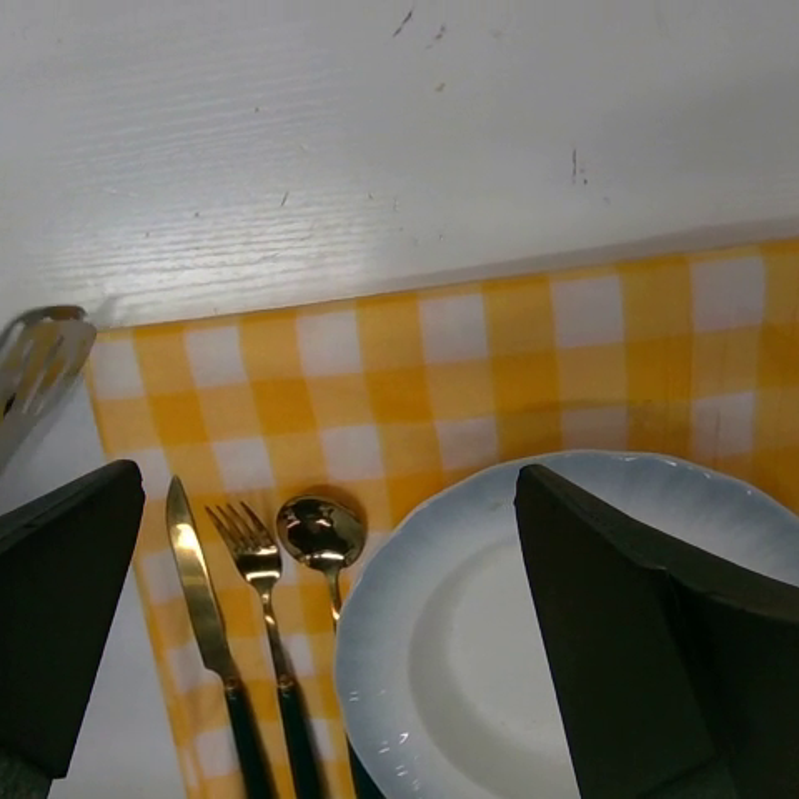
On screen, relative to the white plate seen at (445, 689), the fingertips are higher.
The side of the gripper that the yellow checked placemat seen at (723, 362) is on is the right.
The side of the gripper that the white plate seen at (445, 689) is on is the right.
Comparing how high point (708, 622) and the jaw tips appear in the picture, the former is lower.
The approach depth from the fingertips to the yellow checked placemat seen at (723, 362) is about 8.5 cm.
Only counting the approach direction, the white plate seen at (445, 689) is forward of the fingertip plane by 0.7 cm.
